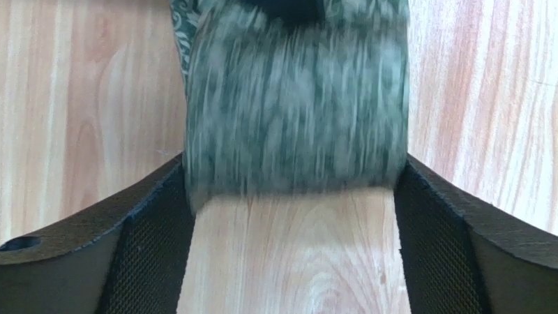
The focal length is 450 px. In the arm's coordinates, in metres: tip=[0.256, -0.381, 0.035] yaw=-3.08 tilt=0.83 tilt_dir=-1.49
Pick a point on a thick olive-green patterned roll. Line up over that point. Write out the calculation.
Thick olive-green patterned roll: at (296, 93)
Going straight down, the gripper lands at: (296, 163)
Gap right in the picture ≈ 0.001 m
Gap up in the picture ≈ 0.023 m
Picture right, in the arm's axes = (cos(yaw), sin(yaw)) = (cos(-3.08), sin(-3.08)) = (-0.998, -0.062)
Picture up, in the arm's axes = (-sin(yaw), cos(yaw)) = (0.062, -0.998)
Move = gap right × picture right + gap up × picture up = 0.001 × (-0.998, -0.062) + 0.023 × (0.062, -0.998) = (0.000, -0.023) m
Goal = tip + move = (0.256, -0.381) + (0.000, -0.023) = (0.256, -0.404) m
Length of the move = √(0.000² + (-0.023)²) = 0.023 m
Lined up already (within 0.02 m)? 0.023 ≥ 0.02, so no
